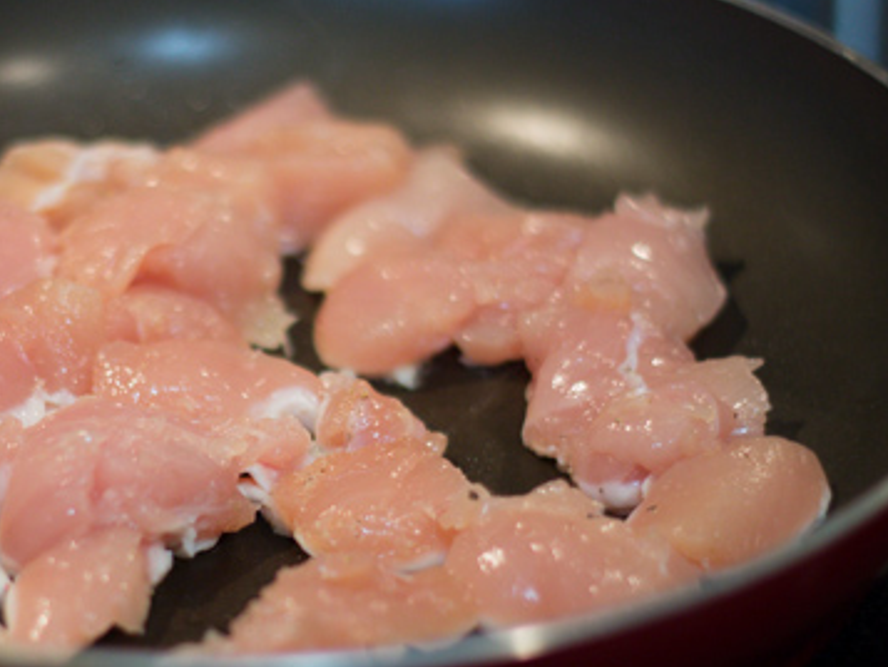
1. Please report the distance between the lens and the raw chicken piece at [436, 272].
approx. 37 centimetres
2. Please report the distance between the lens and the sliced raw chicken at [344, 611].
approx. 29 centimetres
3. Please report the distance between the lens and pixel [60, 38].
approx. 43 centimetres
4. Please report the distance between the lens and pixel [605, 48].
approx. 42 centimetres
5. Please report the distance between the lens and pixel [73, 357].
approx. 35 centimetres
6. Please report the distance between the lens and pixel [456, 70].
approx. 43 centimetres
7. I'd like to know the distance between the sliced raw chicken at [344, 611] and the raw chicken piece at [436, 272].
approx. 9 centimetres
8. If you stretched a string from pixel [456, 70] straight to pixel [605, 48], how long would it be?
approx. 3 centimetres
